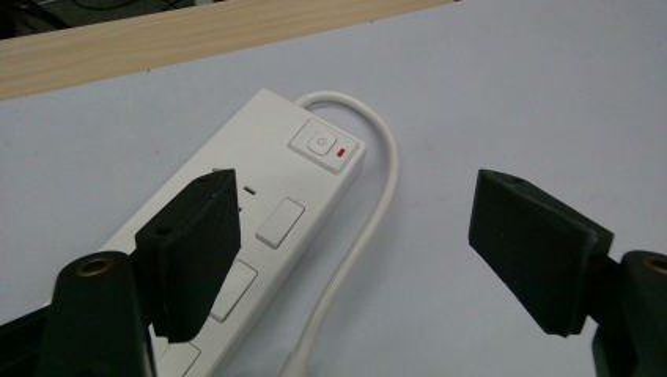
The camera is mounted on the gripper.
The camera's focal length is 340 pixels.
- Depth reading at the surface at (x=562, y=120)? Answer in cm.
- Depth: 28.1 cm.
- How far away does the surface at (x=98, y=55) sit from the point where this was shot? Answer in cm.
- It's roughly 28.9 cm from the lens.
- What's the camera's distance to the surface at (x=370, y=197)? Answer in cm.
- 23.1 cm.
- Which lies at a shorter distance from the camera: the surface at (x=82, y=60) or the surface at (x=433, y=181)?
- It's the surface at (x=433, y=181).
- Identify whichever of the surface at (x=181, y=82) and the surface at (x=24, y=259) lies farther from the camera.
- That would be the surface at (x=181, y=82).
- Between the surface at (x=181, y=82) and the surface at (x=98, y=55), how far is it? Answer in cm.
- Roughly 9.3 cm.
